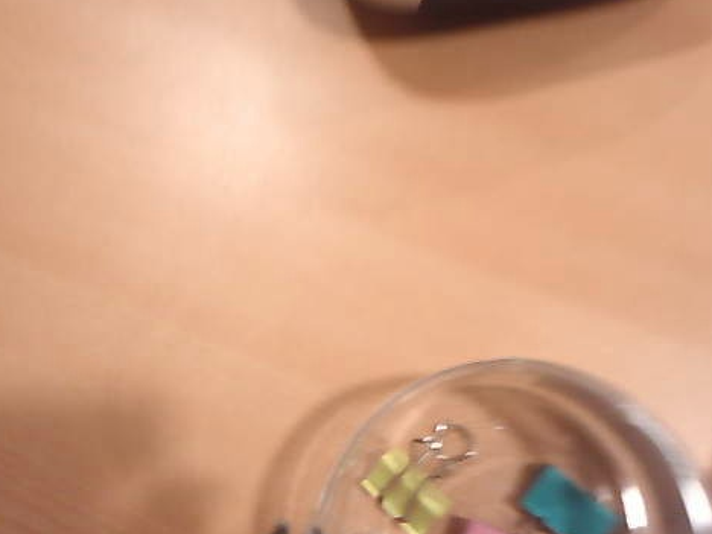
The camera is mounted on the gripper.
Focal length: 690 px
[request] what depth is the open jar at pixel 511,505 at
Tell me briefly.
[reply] Measured from the camera, the open jar at pixel 511,505 is 22.1 cm away.
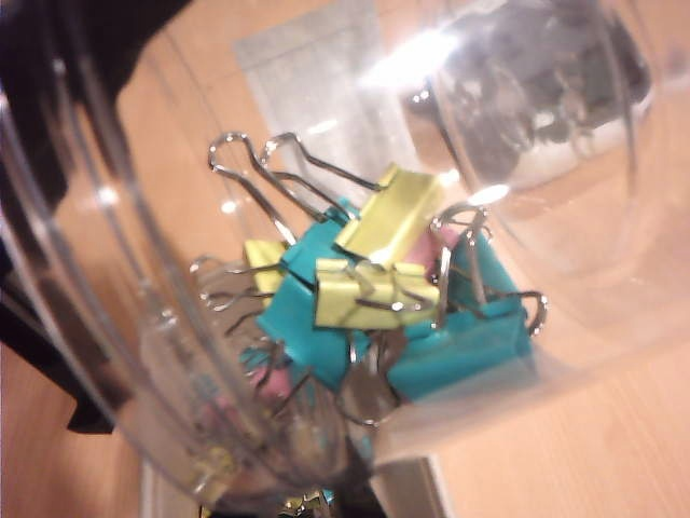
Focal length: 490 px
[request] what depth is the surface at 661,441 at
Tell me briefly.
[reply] Measured from the camera, the surface at 661,441 is 25.0 cm away.
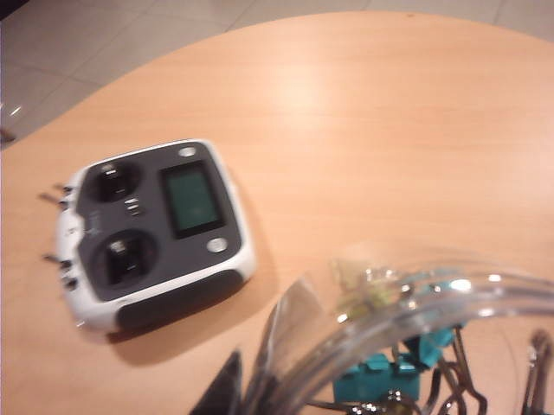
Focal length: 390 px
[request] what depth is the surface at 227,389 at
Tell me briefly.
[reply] Measured from the camera, the surface at 227,389 is 8.2 cm away.
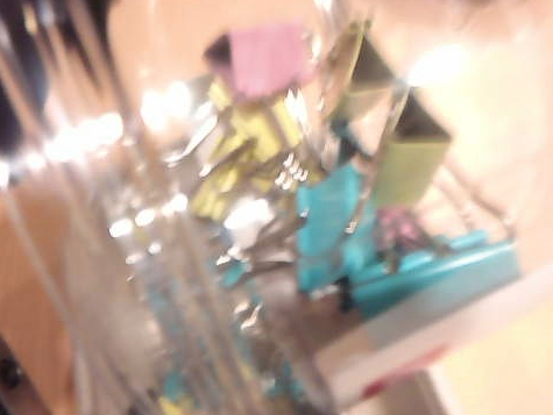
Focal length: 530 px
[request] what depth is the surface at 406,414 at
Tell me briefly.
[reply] Measured from the camera, the surface at 406,414 is 18.3 cm away.
